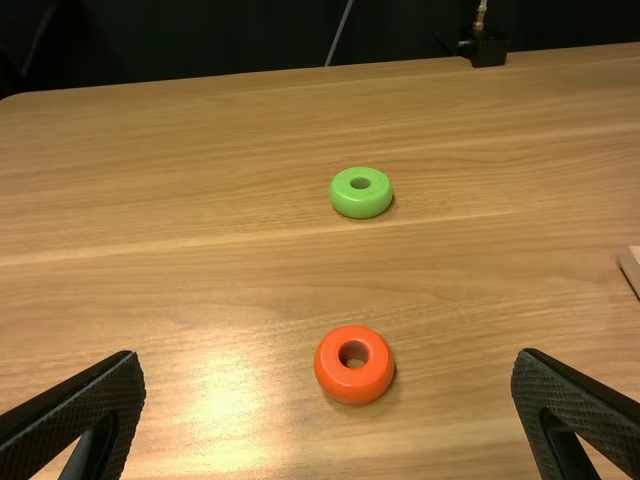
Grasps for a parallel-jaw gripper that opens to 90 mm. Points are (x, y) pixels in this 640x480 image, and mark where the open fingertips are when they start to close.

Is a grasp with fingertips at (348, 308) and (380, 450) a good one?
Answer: Yes

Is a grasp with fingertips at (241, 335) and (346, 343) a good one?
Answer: No

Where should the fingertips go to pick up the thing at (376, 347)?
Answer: [[296, 368], [411, 373]]

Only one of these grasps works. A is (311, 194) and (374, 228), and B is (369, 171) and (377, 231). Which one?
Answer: B

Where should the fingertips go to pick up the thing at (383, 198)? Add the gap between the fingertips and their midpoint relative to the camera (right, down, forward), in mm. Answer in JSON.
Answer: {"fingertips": [[317, 198], [404, 199]], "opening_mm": 73, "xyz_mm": [31, -33, 331]}

